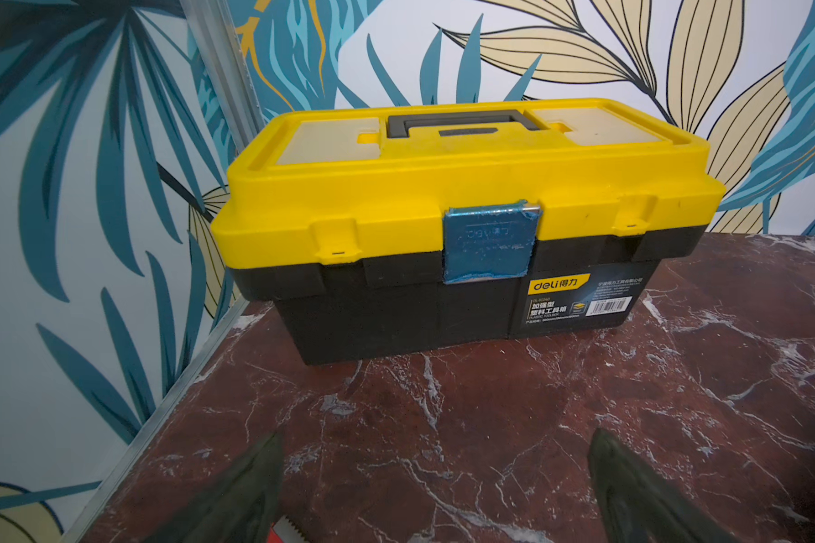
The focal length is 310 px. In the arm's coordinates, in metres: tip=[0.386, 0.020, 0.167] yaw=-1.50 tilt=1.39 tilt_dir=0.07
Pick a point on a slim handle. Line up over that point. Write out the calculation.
Slim handle: at (400, 123)
Where the gripper would land: below the picture
Error right in the picture ~ -0.031 m
Error up in the picture ~ 0.240 m
Picture right, in the arm's axes = (cos(yaw), sin(yaw)) = (cos(-1.50), sin(-1.50)) = (0.071, -0.997)
Picture up, in the arm's axes = (-sin(yaw), cos(yaw)) = (0.997, 0.071)
Move = error right * picture right + error up * picture up = -0.031 * (0.071, -0.997) + 0.240 * (0.997, 0.071) = (0.237, 0.048) m
Goal = tip + move = (0.386, 0.020) + (0.237, 0.048) = (0.623, 0.068) m
Length of the move = sqrt(0.237**2 + 0.048**2) = 0.242 m
Already lined up (within 0.02 m)? 0.242 >= 0.02, so no
